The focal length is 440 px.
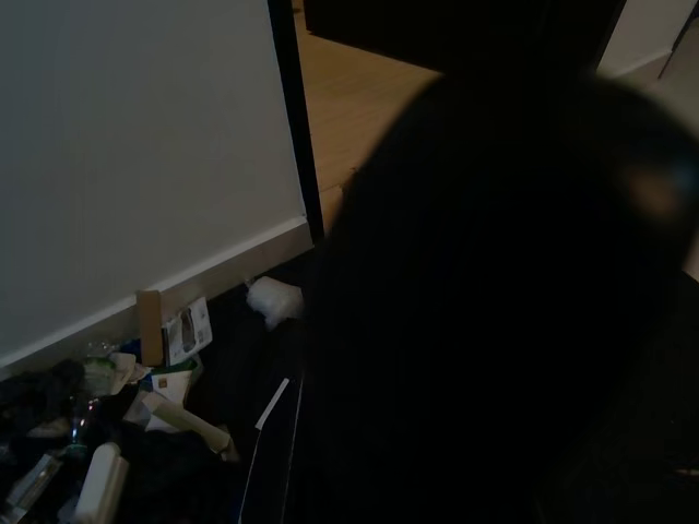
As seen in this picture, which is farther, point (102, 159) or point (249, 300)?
point (249, 300)

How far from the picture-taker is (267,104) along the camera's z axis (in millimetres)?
633

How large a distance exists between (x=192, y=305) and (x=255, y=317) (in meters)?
0.122

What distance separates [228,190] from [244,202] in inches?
1.69

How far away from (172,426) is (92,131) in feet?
1.444

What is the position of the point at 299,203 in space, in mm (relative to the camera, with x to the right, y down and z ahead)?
(-85, -98, 837)

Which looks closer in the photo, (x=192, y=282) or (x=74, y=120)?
(x=74, y=120)

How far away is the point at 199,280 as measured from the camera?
0.815 m

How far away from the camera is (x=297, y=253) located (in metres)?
0.921

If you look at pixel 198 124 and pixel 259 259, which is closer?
pixel 198 124

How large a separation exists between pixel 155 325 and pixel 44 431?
0.218 meters

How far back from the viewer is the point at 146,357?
770mm

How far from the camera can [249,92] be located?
0.602 m

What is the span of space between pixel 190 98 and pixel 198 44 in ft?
0.235

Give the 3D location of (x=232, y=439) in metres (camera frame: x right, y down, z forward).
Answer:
(-0.179, 0.294, 0.699)

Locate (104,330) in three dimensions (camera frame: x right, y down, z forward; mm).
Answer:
(-415, 130, 758)

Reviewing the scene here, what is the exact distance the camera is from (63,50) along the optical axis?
0.450m

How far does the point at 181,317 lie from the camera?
828 mm

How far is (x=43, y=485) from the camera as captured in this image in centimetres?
62.8

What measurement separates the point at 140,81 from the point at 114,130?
0.072m

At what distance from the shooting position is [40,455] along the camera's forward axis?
661mm
